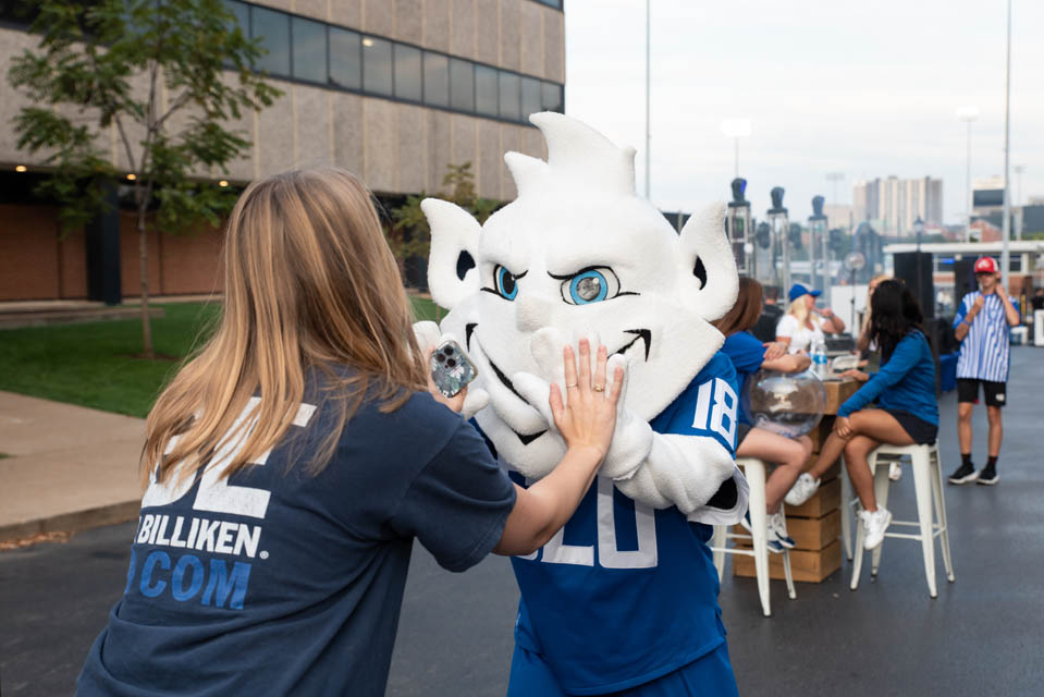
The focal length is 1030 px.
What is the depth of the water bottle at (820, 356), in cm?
729.7
